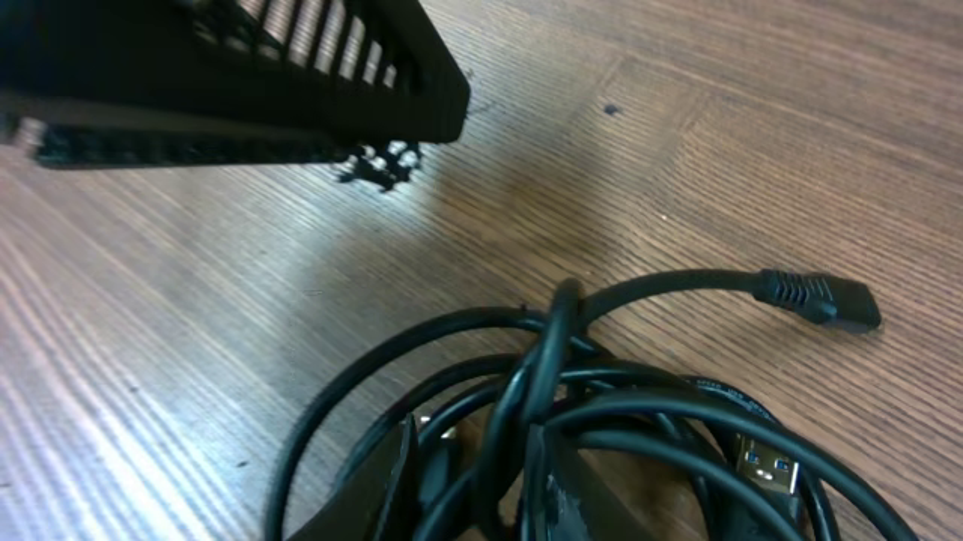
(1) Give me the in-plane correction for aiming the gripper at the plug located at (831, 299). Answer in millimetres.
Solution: 102mm right, then 5mm up
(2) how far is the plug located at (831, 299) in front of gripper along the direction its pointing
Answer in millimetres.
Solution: 53mm
